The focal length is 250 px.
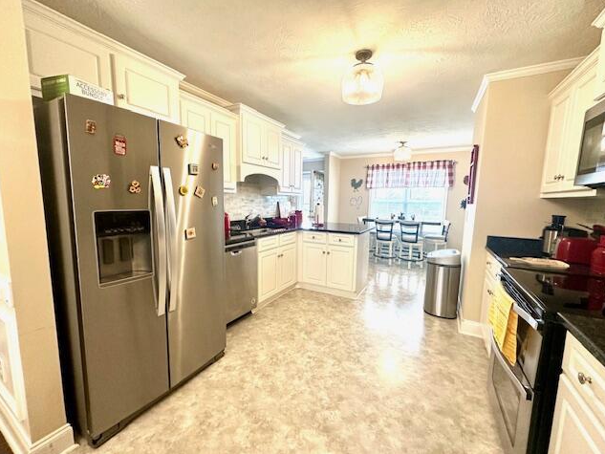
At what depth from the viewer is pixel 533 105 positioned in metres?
2.14

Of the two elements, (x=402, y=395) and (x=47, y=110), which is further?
(x=402, y=395)

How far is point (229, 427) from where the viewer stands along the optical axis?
1456 mm

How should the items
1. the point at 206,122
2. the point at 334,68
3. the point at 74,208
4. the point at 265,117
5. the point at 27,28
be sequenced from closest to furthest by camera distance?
the point at 74,208 → the point at 27,28 → the point at 334,68 → the point at 206,122 → the point at 265,117

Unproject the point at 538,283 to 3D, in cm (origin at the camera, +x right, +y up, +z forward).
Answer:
(122, -29, 130)

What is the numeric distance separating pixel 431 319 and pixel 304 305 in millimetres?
1464

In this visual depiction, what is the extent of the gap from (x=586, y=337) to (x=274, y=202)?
12.6 feet

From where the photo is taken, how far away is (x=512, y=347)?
1235mm

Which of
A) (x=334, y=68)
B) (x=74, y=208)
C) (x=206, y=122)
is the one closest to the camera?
(x=74, y=208)

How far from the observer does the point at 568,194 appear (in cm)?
181

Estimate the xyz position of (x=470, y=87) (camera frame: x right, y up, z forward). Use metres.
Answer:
(1.66, 1.38, 2.50)

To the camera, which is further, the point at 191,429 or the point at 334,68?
the point at 334,68

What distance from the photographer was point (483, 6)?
1431mm

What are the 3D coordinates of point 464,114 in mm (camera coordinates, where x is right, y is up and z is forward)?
(2072, 1447, 3242)

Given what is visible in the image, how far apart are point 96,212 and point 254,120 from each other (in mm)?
2250

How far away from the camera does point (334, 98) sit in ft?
9.24

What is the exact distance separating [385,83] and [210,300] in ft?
8.29

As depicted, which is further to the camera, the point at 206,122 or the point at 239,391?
the point at 206,122

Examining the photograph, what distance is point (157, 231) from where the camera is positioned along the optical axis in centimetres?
146

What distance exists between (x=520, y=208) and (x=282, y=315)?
2548mm

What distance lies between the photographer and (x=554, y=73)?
2.05 m

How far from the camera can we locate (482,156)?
7.71 feet

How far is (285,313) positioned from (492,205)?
93.7 inches
